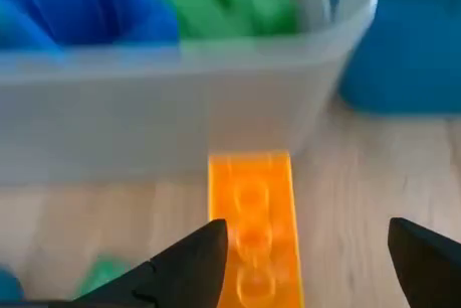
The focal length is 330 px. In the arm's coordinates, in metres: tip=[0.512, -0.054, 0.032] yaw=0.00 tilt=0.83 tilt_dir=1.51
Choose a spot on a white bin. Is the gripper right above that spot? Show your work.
White bin: at (108, 114)
Spot straight below the gripper: (296, 250)
Offset right in the image: about -0.063 m
Offset up in the image: about 0.028 m
Image right, in the arm's axes = (cos(yaw), sin(yaw)) = (cos(0.00), sin(0.00)) = (1.000, 0.000)
Image up, in the arm's axes = (-sin(yaw), cos(yaw)) = (0.000, 1.000)
Move = offset right * image right + offset up * image up = -0.063 * (1.000, 0.000) + 0.028 * (0.000, 1.000) = (-0.063, 0.028) m
Target = tip + move = (0.512, -0.054) + (-0.063, 0.028) = (0.449, -0.026) m
Distance to move = sqrt((-0.063)^2 + 0.028^2) = 0.069 m
Lined up (within 0.02 m)? 0.069 >= 0.02, so no
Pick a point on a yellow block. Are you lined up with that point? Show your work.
Yellow block: at (260, 306)
Spot straight below the gripper: (296, 250)
Offset right in the image: about -0.015 m
Offset up in the image: about -0.024 m
Image right, in the arm's axes = (cos(yaw), sin(yaw)) = (cos(0.00), sin(0.00)) = (1.000, 0.000)
Image up, in the arm's axes = (-sin(yaw), cos(yaw)) = (0.000, 1.000)
Move = offset right * image right + offset up * image up = -0.015 * (1.000, 0.000) + (-0.024) * (0.000, 1.000) = (-0.015, -0.024) m
Target = tip + move = (0.512, -0.054) + (-0.015, -0.024) = (0.497, -0.078) m
Distance to move = sqrt((-0.015)^2 + (-0.024)^2) = 0.028 m
Lined up (within 0.02 m)? 0.028 >= 0.02, so no
